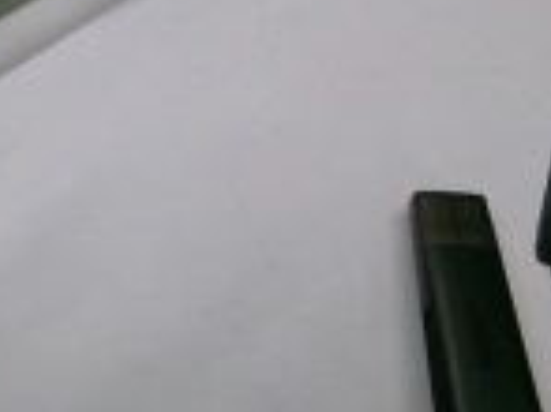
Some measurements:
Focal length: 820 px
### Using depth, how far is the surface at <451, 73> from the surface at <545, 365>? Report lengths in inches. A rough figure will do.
Roughly 3 inches

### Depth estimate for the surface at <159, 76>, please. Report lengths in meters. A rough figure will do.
Roughly 0.22 meters

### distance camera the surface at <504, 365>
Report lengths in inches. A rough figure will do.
Roughly 6 inches

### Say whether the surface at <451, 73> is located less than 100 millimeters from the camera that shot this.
Nope

